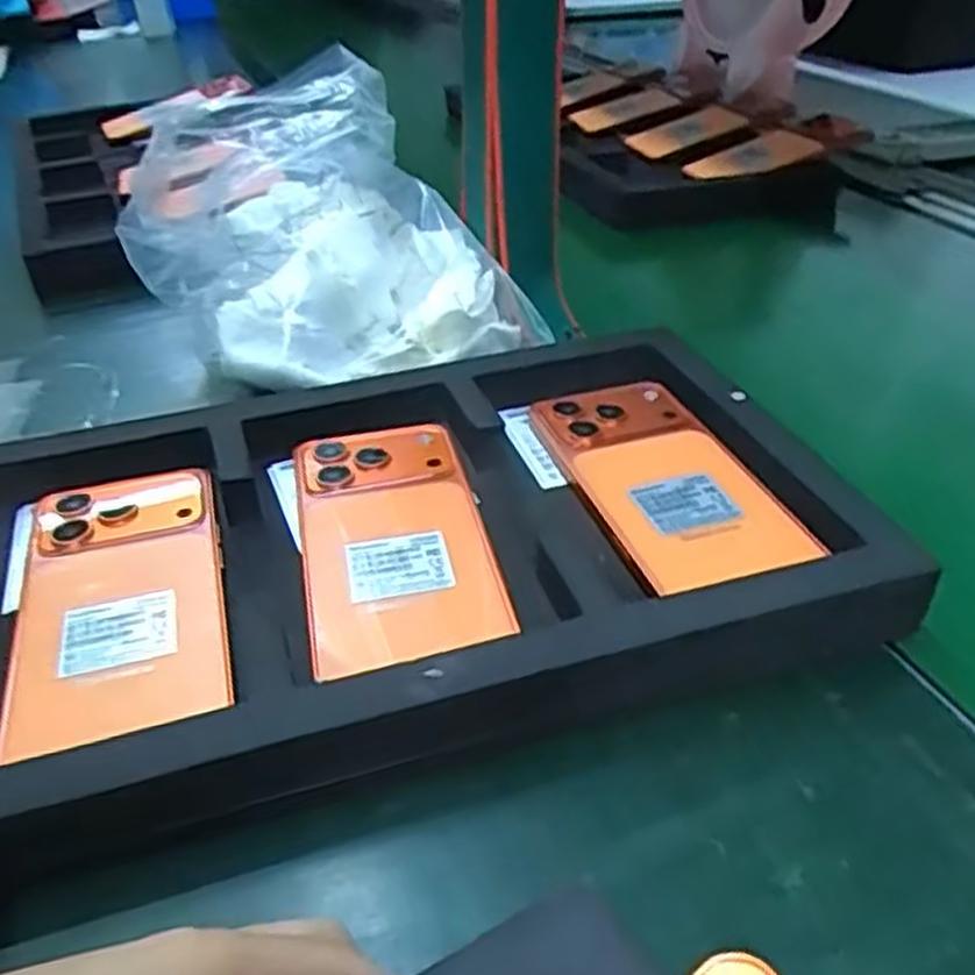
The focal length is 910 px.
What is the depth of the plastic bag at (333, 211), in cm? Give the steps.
Endpoints: (150, 124), (554, 339)
Actual span: about 26.1 cm
Span in the image = sqrt((554 - 150)^2 + (339 - 124)^2) = 458 px
Depth = focal length * actual span / span in the image = 910 * 26.1 / 458 = 51.9 cm
